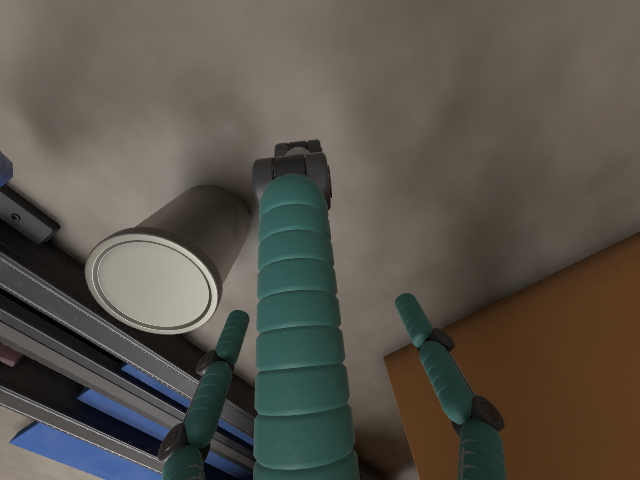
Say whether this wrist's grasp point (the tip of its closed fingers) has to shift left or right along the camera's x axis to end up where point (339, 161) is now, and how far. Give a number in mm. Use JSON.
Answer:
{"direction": "right", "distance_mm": 22}

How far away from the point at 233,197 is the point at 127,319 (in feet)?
0.44

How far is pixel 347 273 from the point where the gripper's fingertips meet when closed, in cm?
14.6

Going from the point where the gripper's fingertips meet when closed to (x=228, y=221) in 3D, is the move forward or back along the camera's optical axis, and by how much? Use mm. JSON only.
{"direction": "forward", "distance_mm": 48}

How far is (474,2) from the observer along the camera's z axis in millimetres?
202

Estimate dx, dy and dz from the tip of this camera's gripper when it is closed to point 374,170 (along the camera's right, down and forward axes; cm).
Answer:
(5.8, -9.0, 8.4)

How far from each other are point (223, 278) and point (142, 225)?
0.07 metres

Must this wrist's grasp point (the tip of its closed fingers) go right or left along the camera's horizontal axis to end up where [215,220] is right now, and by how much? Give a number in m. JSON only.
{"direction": "left", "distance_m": 0.083}

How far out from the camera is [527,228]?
296 millimetres

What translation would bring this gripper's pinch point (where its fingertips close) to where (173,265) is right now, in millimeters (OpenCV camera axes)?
(-92, -3, -11)

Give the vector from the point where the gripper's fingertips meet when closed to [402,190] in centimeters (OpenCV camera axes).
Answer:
(9.0, -7.2, 9.5)

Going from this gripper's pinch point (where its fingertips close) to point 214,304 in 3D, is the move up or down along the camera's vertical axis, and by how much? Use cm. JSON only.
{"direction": "down", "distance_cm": 2.6}

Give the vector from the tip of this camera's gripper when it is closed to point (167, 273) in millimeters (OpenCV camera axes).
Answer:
(-98, 2, -8)

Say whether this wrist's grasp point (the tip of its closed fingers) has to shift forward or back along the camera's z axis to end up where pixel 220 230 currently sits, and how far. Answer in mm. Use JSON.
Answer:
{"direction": "forward", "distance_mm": 30}

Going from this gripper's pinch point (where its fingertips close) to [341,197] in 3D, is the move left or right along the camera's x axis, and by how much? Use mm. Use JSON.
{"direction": "right", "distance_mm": 25}

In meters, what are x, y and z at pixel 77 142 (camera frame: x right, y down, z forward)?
(-0.225, -0.091, 0.236)

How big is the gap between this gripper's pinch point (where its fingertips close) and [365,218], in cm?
12.7

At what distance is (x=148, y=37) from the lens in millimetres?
204

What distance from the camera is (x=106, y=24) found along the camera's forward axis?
19.9cm
